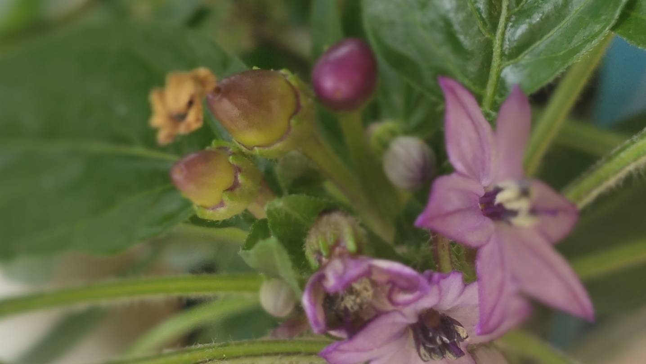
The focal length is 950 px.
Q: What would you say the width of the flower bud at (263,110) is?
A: roughly 0.8 centimetres
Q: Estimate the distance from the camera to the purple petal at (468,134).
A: roughly 8.4 centimetres
